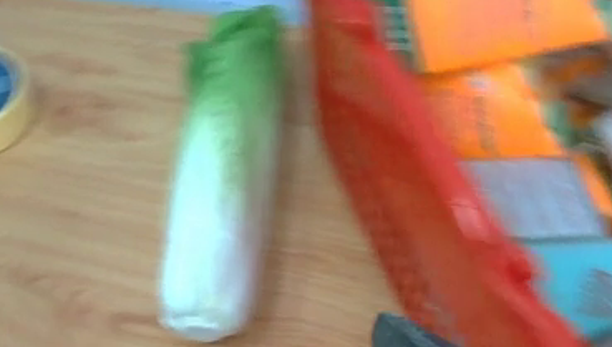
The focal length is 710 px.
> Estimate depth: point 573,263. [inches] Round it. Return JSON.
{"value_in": 18}
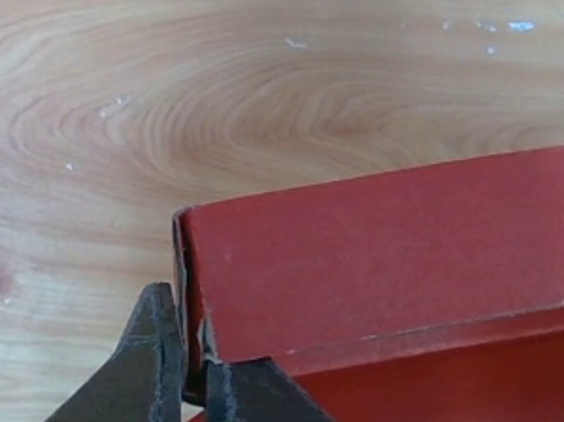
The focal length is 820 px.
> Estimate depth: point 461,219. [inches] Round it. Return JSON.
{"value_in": 5}
